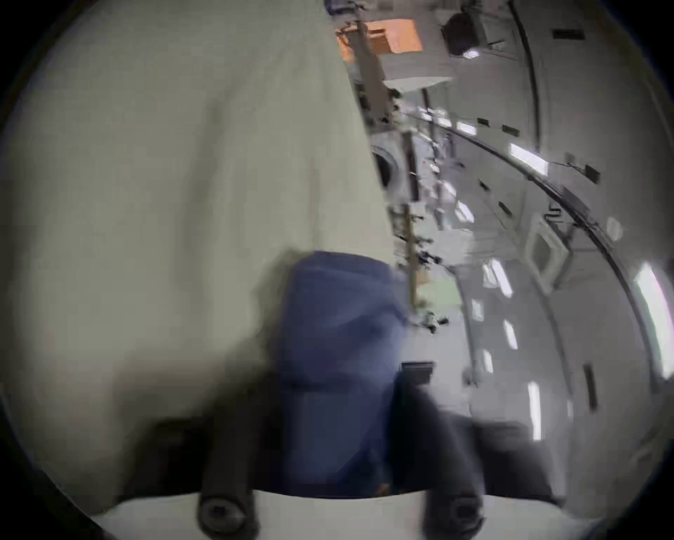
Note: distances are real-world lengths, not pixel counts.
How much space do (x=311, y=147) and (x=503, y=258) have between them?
8.429 m

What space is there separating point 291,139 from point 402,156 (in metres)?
1.328

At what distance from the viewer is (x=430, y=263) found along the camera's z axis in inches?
172.54

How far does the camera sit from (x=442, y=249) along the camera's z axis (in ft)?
20.931

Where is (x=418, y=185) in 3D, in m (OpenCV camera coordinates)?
(0.616, -0.652, 1.359)

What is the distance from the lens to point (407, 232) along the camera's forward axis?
1.630 metres

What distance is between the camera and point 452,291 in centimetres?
521.7

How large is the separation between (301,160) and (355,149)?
1.291 feet

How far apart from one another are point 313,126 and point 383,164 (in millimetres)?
1261

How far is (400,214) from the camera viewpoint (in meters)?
1.582

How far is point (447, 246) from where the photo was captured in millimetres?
6321

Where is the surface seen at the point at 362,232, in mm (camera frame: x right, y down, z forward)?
(58, -88, 451)

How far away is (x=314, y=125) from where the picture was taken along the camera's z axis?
0.234 m

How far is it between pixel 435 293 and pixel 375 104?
204.63 inches

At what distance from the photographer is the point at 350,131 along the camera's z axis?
0.486 metres

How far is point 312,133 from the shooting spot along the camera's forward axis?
22.6 cm

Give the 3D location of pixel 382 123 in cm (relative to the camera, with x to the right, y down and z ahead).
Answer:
(32.2, -105.1, 115.9)

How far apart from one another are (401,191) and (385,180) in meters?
0.144
